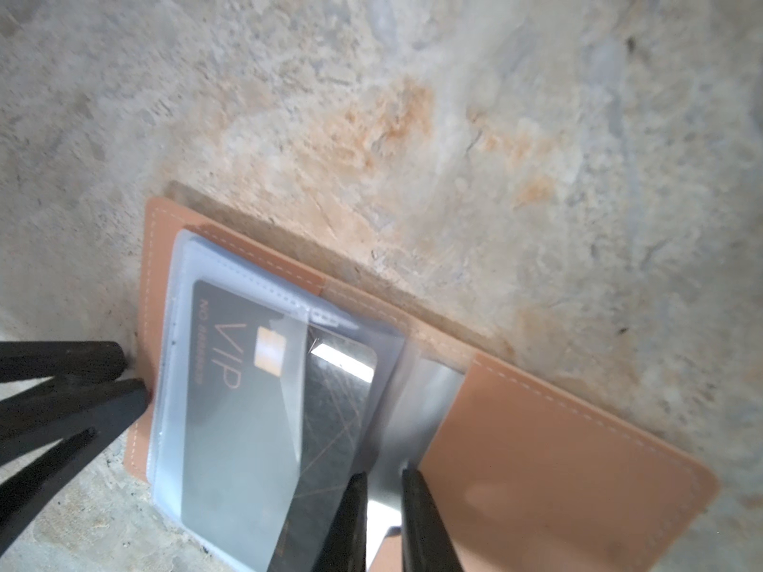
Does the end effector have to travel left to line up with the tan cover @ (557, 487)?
No
